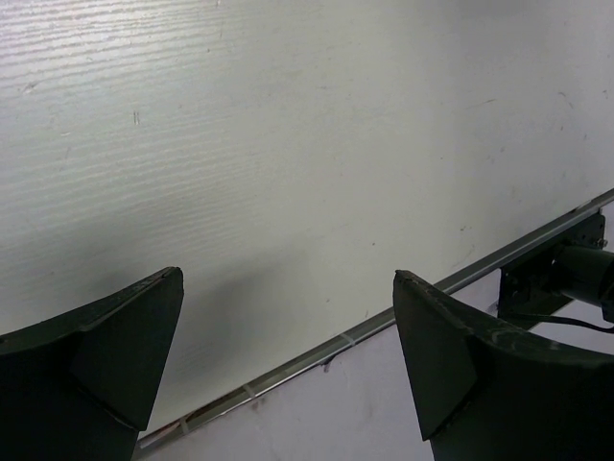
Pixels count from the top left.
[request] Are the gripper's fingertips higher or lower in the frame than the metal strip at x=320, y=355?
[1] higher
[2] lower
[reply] [1]
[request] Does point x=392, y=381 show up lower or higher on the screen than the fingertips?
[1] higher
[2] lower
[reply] [2]
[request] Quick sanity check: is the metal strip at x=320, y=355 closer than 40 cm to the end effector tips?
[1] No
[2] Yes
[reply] [2]
